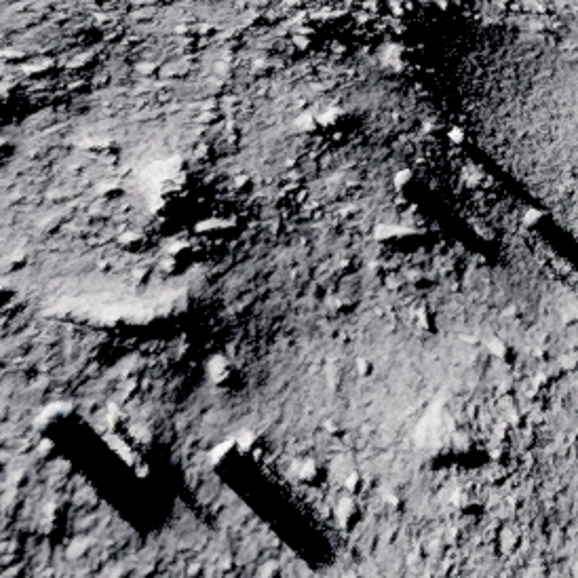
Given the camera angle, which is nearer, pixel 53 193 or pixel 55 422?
pixel 55 422

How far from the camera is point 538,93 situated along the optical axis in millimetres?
1575

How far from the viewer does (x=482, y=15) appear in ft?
5.83

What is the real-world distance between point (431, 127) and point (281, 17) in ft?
1.53

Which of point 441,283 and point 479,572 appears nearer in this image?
point 479,572

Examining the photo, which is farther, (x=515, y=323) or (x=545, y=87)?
(x=545, y=87)

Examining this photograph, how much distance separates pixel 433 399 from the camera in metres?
0.98

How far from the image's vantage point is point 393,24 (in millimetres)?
1636

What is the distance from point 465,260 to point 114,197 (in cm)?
60

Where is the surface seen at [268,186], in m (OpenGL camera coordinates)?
(-0.03, 0.19, -1.18)

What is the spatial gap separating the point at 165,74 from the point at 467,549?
0.98 m

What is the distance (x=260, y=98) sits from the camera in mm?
1328

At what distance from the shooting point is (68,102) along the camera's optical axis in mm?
1204

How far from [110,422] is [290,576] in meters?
0.26

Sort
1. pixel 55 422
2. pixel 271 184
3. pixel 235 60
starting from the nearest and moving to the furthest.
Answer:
pixel 55 422, pixel 271 184, pixel 235 60

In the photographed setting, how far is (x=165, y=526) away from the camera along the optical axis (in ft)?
2.67

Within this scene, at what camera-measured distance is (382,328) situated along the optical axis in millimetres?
1040

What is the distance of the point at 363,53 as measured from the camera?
4.98 ft

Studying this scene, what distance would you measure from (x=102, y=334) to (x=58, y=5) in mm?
818

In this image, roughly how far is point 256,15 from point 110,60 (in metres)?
0.40

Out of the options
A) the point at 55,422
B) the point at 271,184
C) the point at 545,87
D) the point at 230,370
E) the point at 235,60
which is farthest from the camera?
the point at 545,87

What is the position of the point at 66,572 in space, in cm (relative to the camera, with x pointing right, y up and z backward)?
(-22, -28, -77)

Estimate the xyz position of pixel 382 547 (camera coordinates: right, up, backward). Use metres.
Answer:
(0.11, -0.30, -0.84)
